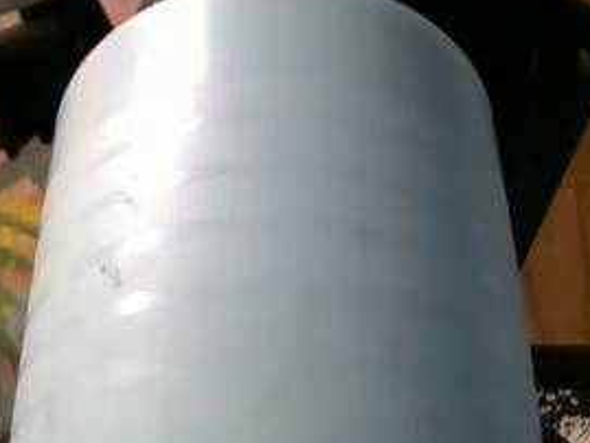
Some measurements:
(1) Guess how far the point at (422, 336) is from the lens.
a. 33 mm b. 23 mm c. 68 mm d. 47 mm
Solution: c
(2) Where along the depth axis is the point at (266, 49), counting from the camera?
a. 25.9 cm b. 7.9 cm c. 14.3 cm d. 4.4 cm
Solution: b
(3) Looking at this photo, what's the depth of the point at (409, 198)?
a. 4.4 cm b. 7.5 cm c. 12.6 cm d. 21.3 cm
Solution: b
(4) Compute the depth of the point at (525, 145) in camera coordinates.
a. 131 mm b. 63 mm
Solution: a
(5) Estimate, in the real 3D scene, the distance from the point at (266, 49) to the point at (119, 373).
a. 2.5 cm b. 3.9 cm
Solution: b
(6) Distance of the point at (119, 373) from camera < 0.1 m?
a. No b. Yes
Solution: b
